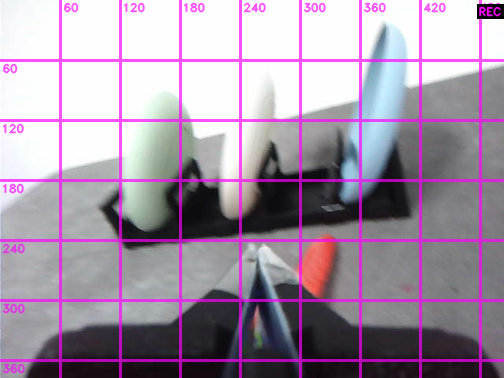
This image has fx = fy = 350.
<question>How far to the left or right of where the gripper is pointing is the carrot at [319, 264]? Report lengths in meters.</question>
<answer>0.061 metres right.</answer>
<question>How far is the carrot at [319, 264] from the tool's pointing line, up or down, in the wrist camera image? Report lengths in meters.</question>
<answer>0.125 metres down.</answer>
